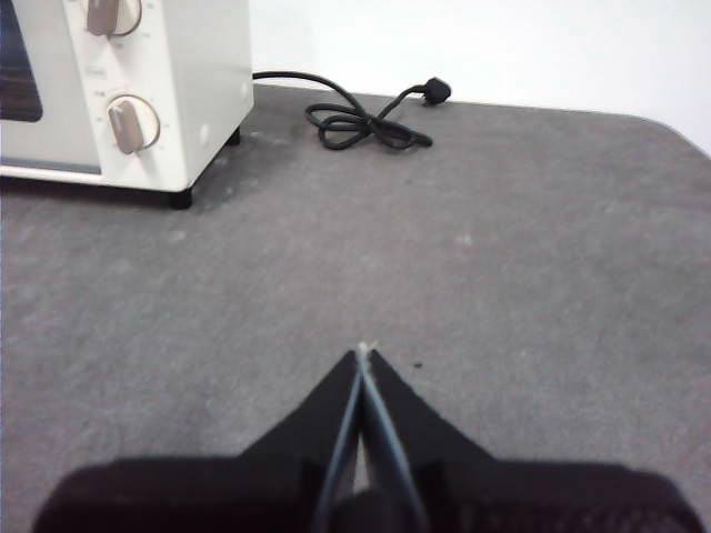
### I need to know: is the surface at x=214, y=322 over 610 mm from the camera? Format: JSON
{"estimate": false}

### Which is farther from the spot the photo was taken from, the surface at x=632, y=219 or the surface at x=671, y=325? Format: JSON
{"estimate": "surface at x=632, y=219"}

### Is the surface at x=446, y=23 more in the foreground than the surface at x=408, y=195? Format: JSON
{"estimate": false}

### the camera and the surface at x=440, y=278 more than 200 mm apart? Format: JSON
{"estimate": true}

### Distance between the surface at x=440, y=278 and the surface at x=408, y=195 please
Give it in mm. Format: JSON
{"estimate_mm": 130}

